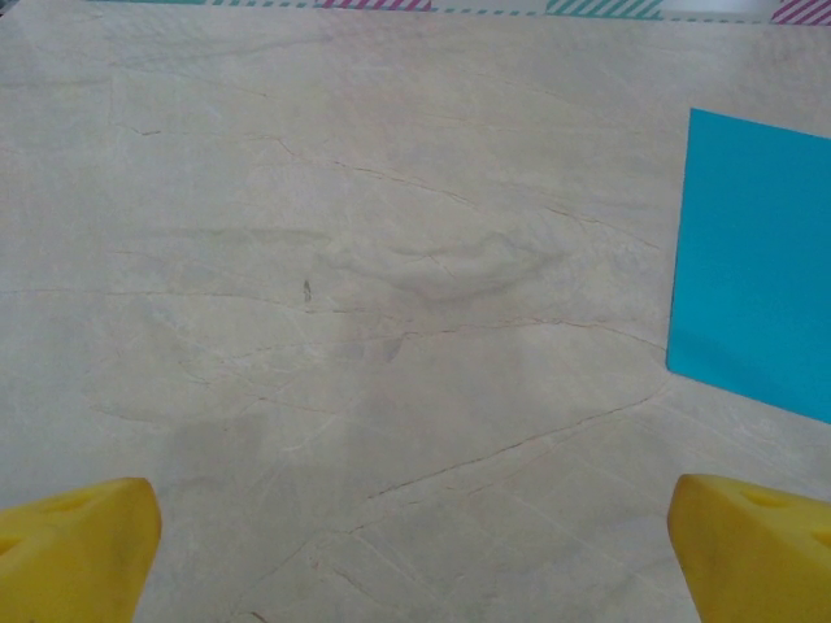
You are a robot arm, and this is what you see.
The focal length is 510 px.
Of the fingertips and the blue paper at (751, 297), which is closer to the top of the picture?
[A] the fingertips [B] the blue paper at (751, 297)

[B] the blue paper at (751, 297)

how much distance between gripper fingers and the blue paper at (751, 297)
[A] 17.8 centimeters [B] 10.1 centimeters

[A] 17.8 centimeters

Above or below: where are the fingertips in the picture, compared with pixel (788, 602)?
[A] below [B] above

[B] above

